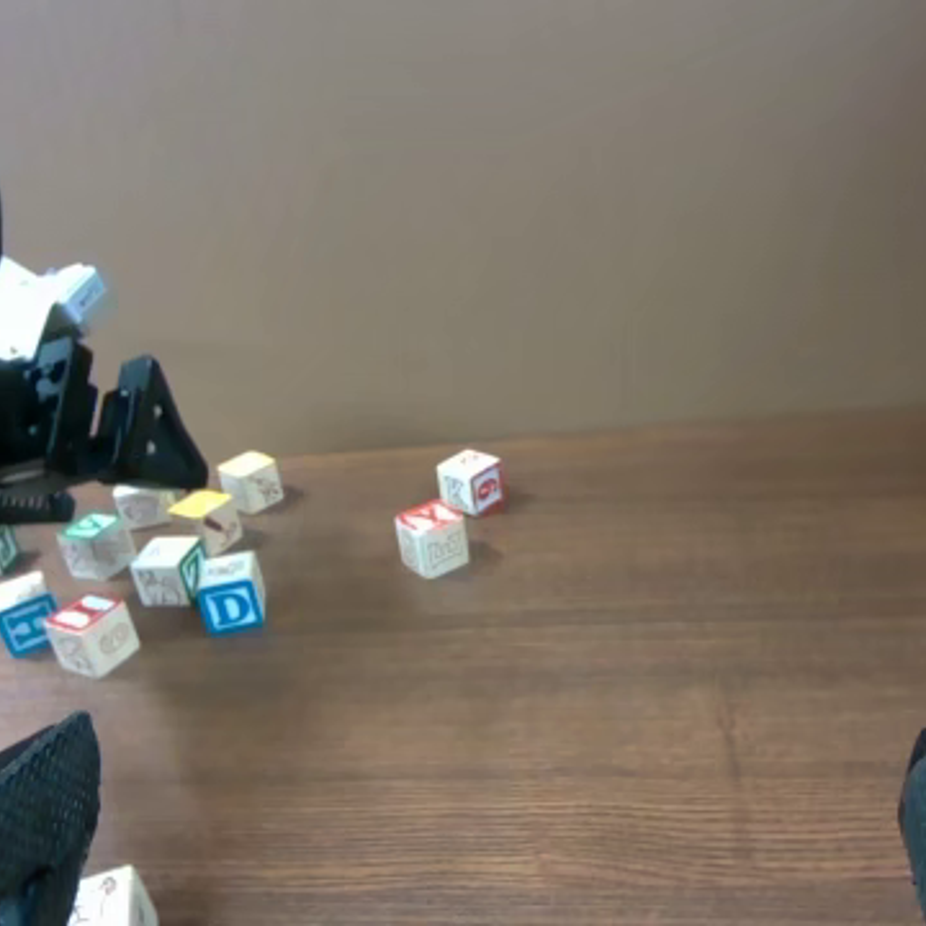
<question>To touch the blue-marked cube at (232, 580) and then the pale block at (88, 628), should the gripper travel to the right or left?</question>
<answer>left</answer>
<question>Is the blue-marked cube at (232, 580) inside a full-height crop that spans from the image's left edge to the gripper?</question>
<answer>yes</answer>
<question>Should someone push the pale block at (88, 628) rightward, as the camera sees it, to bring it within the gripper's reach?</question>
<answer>yes</answer>
